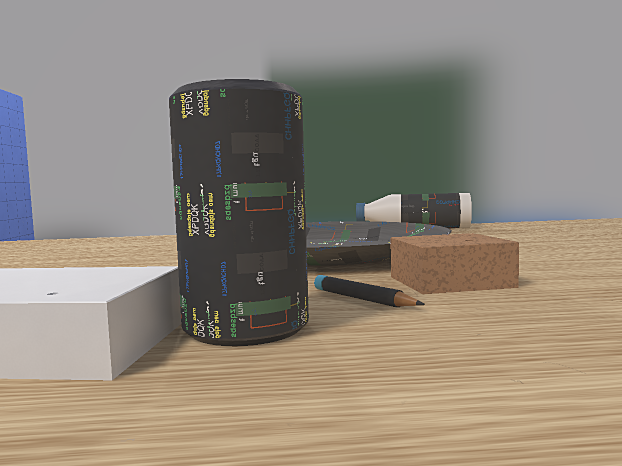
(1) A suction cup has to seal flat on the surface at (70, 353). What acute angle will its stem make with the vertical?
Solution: 90°
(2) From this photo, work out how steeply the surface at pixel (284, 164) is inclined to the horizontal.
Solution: 90°
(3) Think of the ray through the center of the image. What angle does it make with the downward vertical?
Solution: 84°
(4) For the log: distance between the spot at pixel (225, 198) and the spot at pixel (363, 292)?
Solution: 124 mm
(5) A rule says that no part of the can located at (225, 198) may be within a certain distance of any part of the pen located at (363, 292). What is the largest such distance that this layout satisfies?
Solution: 49 mm
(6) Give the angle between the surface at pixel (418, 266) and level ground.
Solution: 90°
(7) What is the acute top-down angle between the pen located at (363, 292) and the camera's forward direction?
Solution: 40°
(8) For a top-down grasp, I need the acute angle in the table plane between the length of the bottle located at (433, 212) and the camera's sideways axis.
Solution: 11°
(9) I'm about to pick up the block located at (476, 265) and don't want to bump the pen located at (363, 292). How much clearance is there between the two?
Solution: 31 mm
